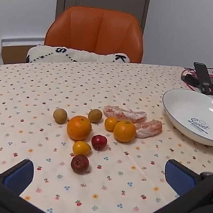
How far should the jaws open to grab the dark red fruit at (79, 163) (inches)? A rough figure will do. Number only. 1
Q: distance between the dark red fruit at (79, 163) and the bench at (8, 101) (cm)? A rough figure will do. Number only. 24
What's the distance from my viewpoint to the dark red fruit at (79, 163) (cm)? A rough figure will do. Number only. 27
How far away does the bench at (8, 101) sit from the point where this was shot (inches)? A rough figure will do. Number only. 16
